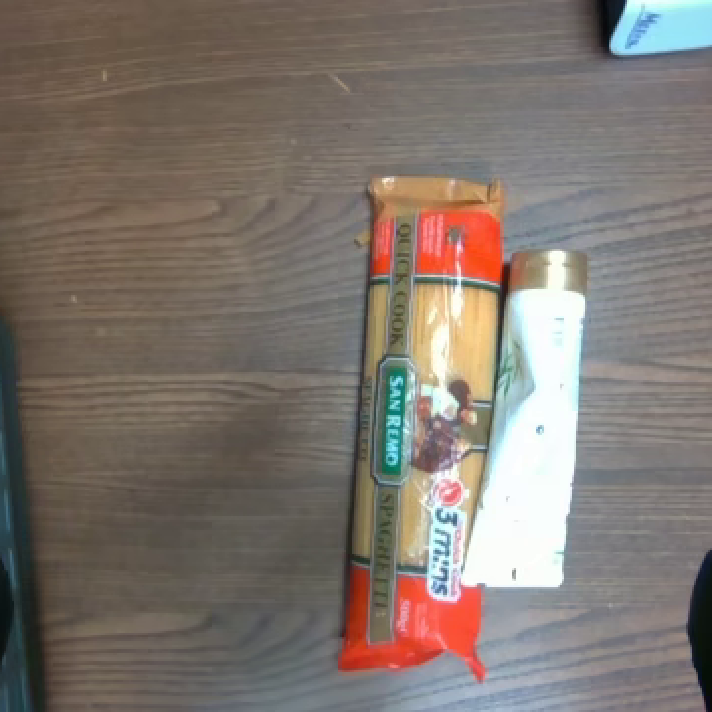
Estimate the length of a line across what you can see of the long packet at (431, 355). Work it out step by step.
Actual span ~ 31.0 cm
Opposite edges: (412, 665), (442, 179)
Apparent span = sqrt((442 - 412)**2 + (665 - 179)**2) = 487 px
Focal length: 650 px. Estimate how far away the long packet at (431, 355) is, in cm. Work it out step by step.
Depth = focal length * actual span / apparent span = 650 * 31.0 / 487 = 41.4 cm
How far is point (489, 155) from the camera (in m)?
0.45
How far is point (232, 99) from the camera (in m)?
0.46
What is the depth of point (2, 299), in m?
0.46
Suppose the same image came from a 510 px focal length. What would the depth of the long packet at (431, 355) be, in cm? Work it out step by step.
Depth = focal length * actual span / apparent span = 510 * 31.0 / 487 = 32.5 cm
